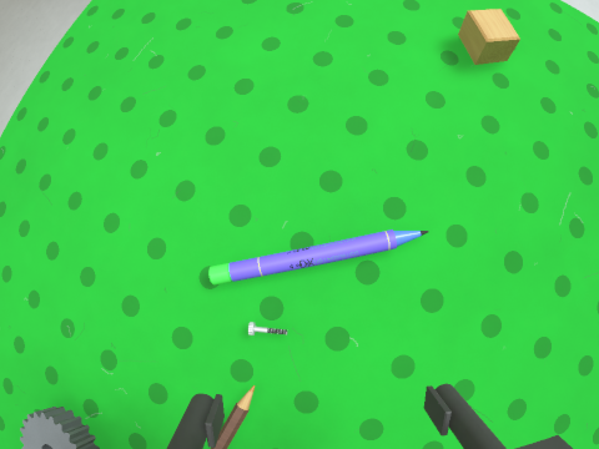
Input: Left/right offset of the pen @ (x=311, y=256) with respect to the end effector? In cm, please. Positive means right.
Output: -0.1
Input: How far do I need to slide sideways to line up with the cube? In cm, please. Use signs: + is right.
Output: 11.2
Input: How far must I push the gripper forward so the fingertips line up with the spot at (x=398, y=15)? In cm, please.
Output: 13.2
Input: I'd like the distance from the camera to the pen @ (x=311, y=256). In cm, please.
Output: 18.8
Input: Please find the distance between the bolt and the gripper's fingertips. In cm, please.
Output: 8.3
